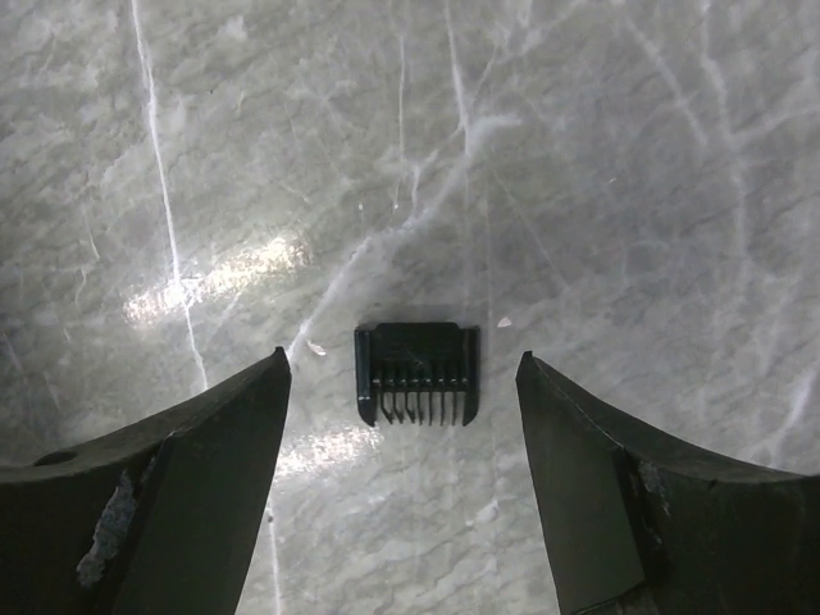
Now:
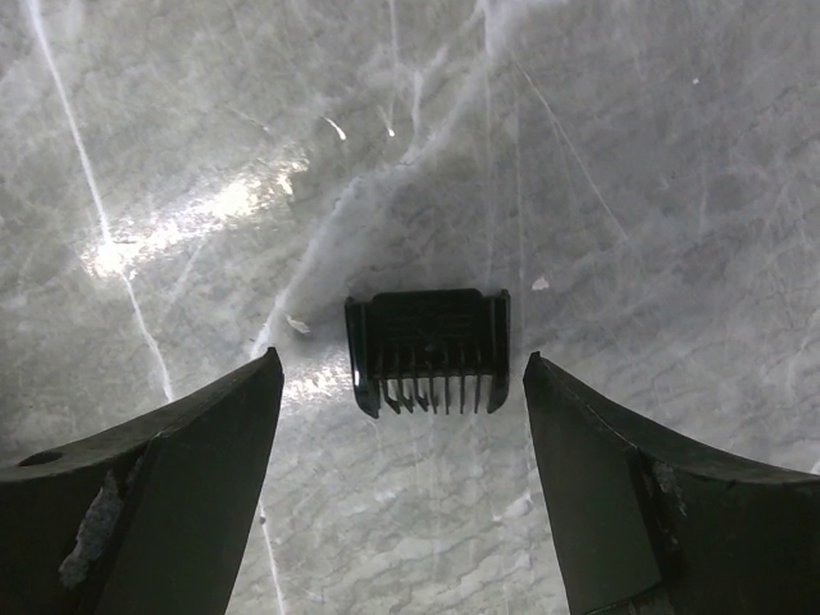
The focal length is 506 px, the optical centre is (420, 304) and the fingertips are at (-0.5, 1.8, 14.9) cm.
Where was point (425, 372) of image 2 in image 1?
[414, 388]
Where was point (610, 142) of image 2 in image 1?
[554, 219]
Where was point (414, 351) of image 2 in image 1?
[406, 369]
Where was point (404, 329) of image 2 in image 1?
[399, 352]
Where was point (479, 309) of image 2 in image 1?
[457, 338]
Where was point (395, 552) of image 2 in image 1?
[381, 554]
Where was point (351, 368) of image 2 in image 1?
[356, 383]
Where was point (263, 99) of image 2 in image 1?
[305, 179]
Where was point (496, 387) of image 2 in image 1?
[469, 403]
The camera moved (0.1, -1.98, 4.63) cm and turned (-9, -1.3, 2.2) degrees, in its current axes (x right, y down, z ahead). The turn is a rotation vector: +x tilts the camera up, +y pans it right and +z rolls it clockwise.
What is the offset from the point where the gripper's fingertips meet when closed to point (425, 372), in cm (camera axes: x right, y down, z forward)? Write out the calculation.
Match in image 1: (414, 388)
Lens distortion: small
Corrected for the turn = (414, 388) rotated by (9, 1.3, -2.2) degrees = (427, 308)
Disparity in y = 308 - 372 = -64 px
Pixels from centre = 308 - 304 = 4 px
Depth = (focal length × move down - pixels from centre × move ahead) / disparity = (506 × (-1.98) - 4 × 4.63) / (-64) = (-1001.88 - 18.52) / (-64) = -1020.4 / (-64) = 15.9 cm
Right of the camera = (x - centre x) × depth / focal length = (425 - 420) × 15.9 / 506 = 0.2 cm
Down from the camera = (y - centre y) × depth / focal length = (372 - 304) × 15.9 / 506 = 2.1 cm
Offset = (right, down, depth) - fingertips = (0.2, 2.1, 15.9) - (-0.5, 1.8, 14.9) = (0.7, 0.3, 1.0) cm
Would the fingertips close on that exact spot? yes
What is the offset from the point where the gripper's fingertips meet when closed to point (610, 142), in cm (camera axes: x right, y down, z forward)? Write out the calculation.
Match in image 1: (554, 219)
Lens distortion: small
Corrected for the turn = (554, 219) rotated by (9, 1.3, -2.2) degrees = (567, 128)
Disparity in x = 567 - 610 = -43 px
Pixels from centre = 567 - 420 = 147 px
Depth = (focal length × move right - pixels from centre × move ahead) / disparity = (506 × 0.1 - 147 × 4.63) / (-43) = (50.6 - 680.61) / (-43) = -630.01 / (-43) = 14.7 cm
Right of the camera = (x - centre x) × depth / focal length = (610 - 420) × 14.7 / 506 = 5.5 cm
Down from the camera = (y - centre y) × depth / focal length = (142 - 304) × 14.7 / 506 = -4.7 cm
Offset = (right, down, depth) - fingertips = (5.5, -4.7, 14.7) - (-0.5, 1.8, 14.9) = (6.0, -6.5, -0.2) cm
Would the fingertips close on that exact spot? no
